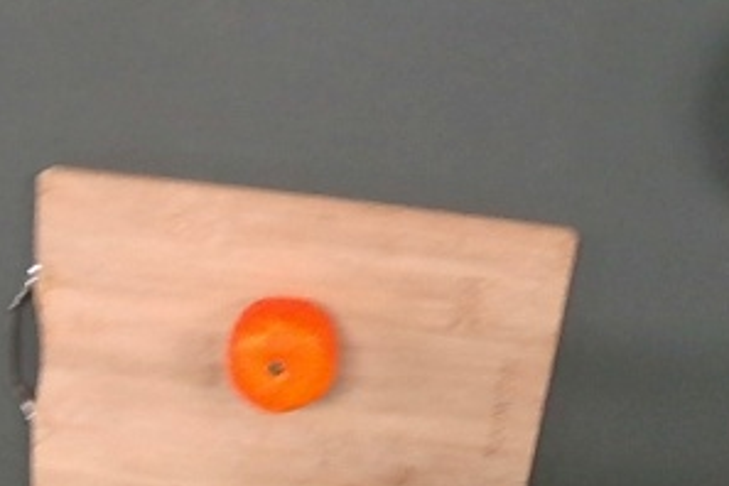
Question: What's the orange's width? Answer in millimeters. Roughly is fine.
Answer: 63

Question: At what distance from the camera does the wooden cutting board appear? Answer in millimeters. Roughly is fine.
Answer: 632

Question: From the orange at x=281, y=337, how far is the wooden cutting board at x=401, y=470? Answer in millimeters. Roughly is fine.
Answer: 142

Question: Depth estimate for the orange, please. Answer in millimeters. Roughly is fine.
Answer: 552

